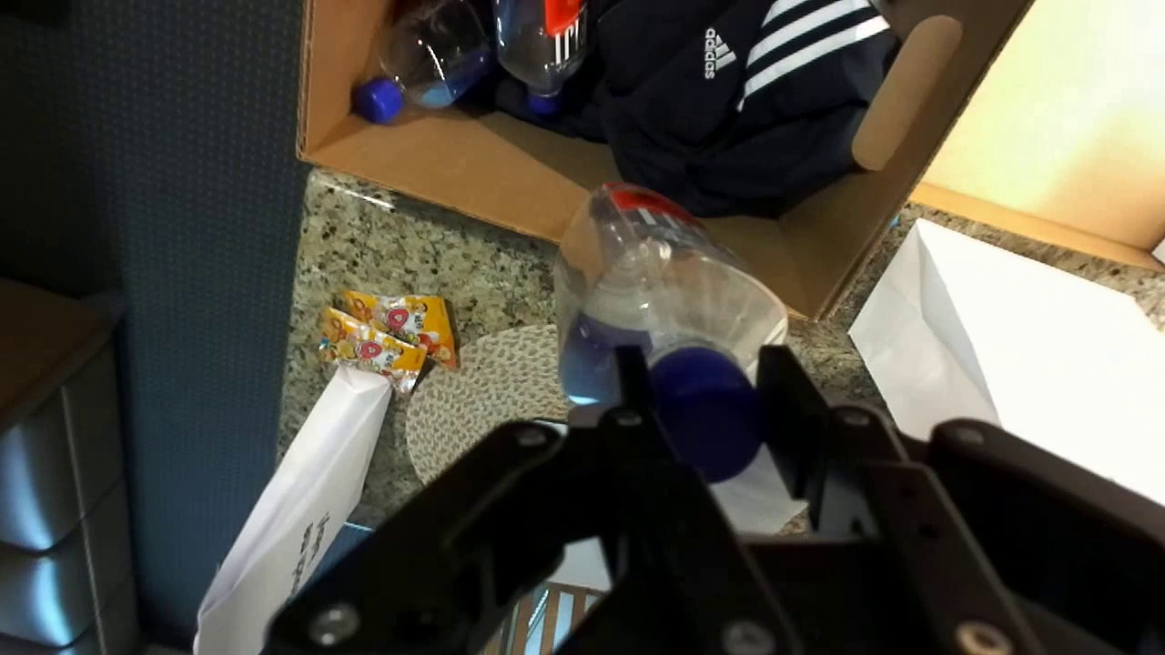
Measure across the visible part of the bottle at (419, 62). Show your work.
Physical size ≈ 12.2 cm
Endpoints: (353, 96), (484, 30)
Size in pixels = √((484 - 353)² + (96 - 30)²) = 147 px
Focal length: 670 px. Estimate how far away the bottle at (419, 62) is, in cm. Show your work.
Distance from the camera = focal length · physical size / size in pixels = 670 · 12.2 / 147 = 55.6 cm
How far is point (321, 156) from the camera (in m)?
0.452
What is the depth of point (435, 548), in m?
0.092
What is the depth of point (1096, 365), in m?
0.534
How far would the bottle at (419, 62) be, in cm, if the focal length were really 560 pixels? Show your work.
Distance from the camera = focal length · physical size / size in pixels = 560 · 12.2 / 147 = 46.5 cm
